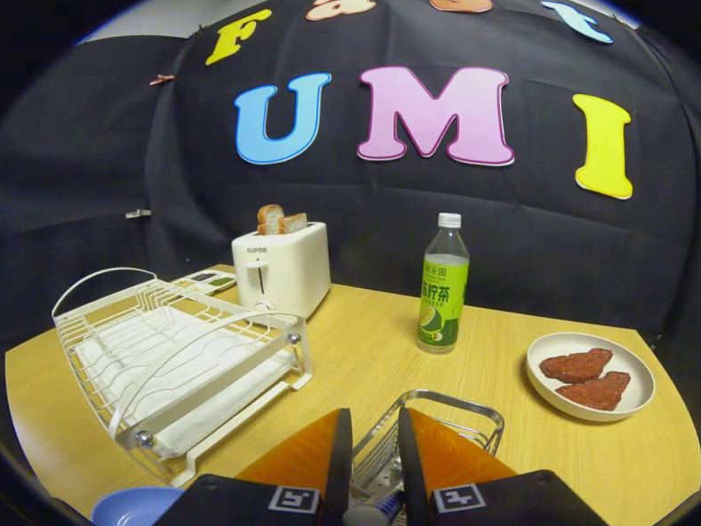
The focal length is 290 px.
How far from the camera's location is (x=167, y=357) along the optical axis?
1.087ft

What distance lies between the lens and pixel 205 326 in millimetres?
442

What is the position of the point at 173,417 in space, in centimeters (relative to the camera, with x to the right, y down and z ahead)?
(-14.2, 13.0, 16.6)

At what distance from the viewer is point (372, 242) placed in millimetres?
674

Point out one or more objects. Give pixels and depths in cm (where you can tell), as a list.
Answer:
- wire basket (456, 407)
- blue plate (130, 510)
- white wire dish rack (182, 363)
- green-labelled bottle (443, 286): 34.1 cm
- wooden table (371, 354): 38.5 cm
- white toaster (282, 268): 42.3 cm

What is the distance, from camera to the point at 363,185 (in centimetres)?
64.5

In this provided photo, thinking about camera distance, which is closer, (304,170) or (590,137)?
(590,137)

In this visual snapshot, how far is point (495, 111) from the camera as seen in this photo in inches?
19.27

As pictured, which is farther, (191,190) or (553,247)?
(191,190)

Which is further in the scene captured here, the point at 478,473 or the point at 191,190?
the point at 191,190

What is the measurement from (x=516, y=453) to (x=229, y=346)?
38.9 centimetres

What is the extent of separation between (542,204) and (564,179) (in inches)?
3.32

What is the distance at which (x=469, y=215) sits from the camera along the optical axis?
22.58 inches

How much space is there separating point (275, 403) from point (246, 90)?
0.923 metres

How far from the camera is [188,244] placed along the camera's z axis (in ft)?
3.062

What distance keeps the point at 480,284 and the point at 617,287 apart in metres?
0.356

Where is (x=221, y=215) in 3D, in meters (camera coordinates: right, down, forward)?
(-0.402, -0.175, 0.845)

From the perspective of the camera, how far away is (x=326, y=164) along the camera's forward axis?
2.190 feet
